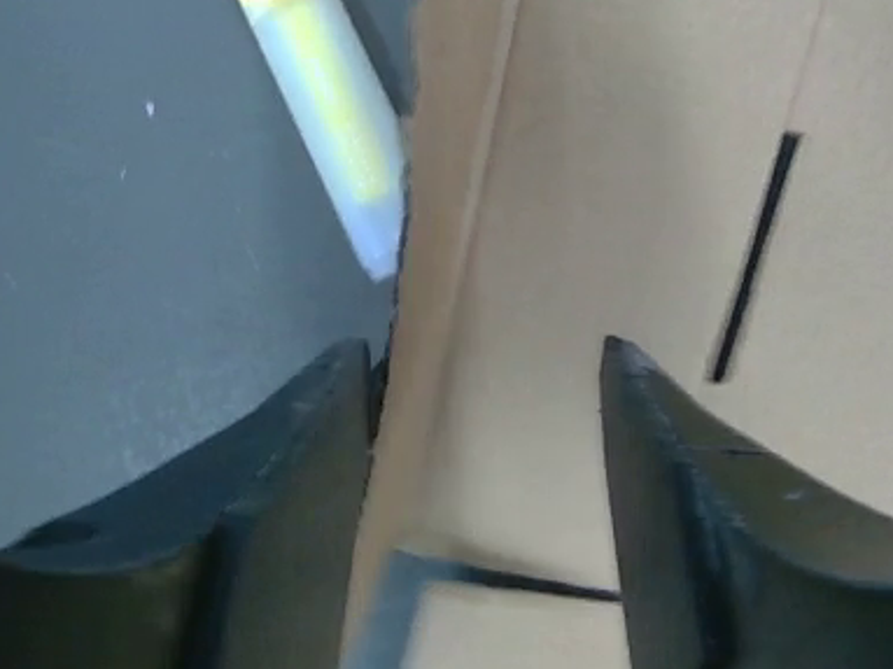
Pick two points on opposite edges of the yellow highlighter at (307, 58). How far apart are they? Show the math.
Actual size ≈ 2.3 cm
Opposite edges: (273, 75), (357, 36)
Apparent size = √((357 - 273)² + (75 - 36)²) = 93 px
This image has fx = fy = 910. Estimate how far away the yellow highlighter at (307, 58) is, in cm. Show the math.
Distance from the camera = focal length · actual size / apparent size = 910 · 2.3 / 93 = 22.5 cm
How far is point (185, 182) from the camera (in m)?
0.239
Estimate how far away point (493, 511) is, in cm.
21.2
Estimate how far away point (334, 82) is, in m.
0.227
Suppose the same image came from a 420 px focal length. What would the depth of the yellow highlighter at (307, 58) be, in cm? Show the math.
Distance from the camera = focal length · actual size / apparent size = 420 · 2.3 / 93 = 10.4 cm
